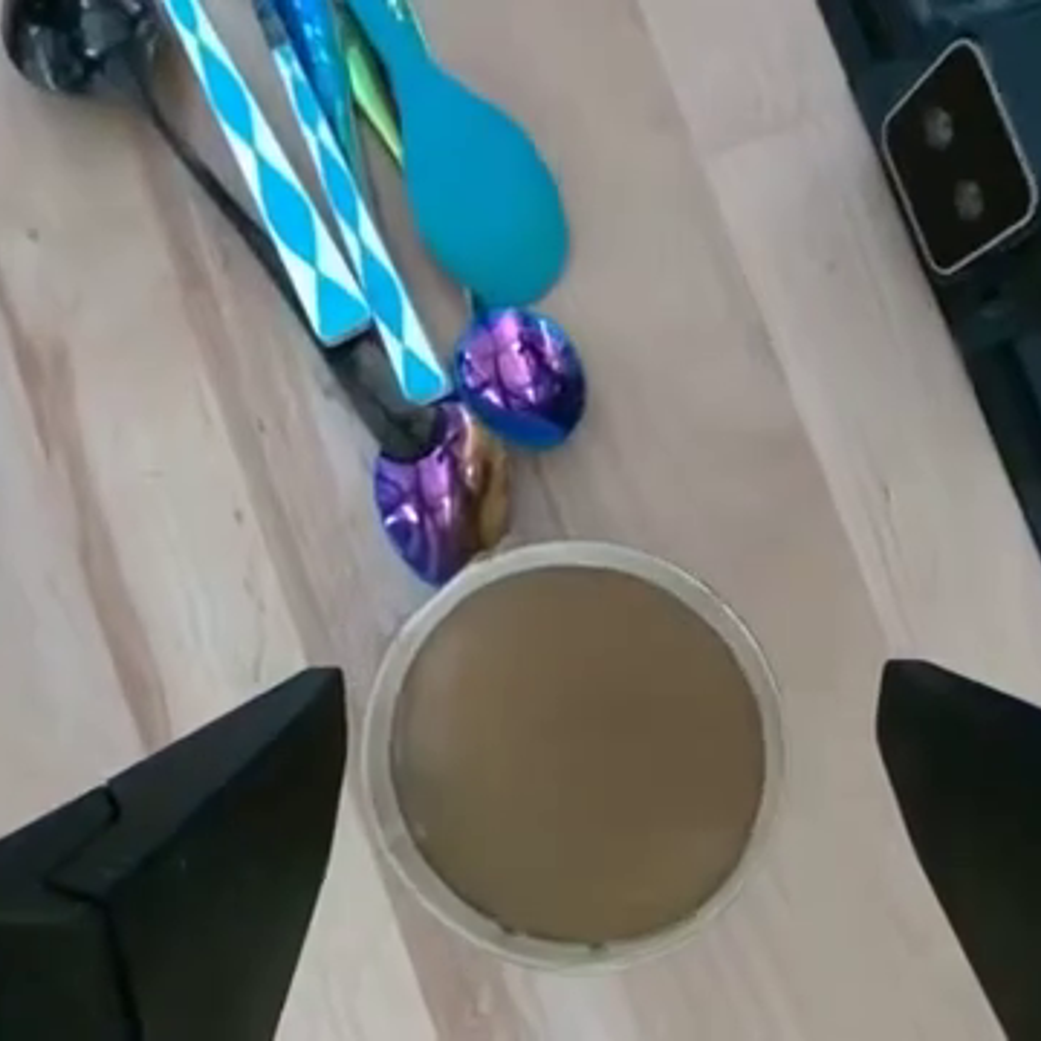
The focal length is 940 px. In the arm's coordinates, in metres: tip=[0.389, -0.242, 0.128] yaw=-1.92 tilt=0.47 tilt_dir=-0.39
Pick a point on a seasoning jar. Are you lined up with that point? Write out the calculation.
Seasoning jar: at (573, 744)
Going straight down, the gripper lands at: (596, 687)
Offset right in the picture ≈ -0.003 m
Offset up in the picture ≈ -0.007 m
Picture right, in the arm's axes = (cos(yaw), sin(yaw)) = (cos(-1.92), sin(-1.92)) = (-0.342, -0.940)
Picture up, in the arm's axes = (-sin(yaw), cos(yaw)) = (0.940, -0.342)
Move = offset right × picture right + offset up × picture up = -0.003 × (-0.342, -0.940) + (-0.007) × (0.940, -0.342) = (-0.006, 0.005) m
Target = tip + move = (0.389, -0.242) + (-0.006, 0.005) = (0.383, -0.237) m
Length of the move = √((-0.006)² + 0.005²) = 0.008 m
Lined up (within 0.02 m)? 0.008 < 0.02, so yes
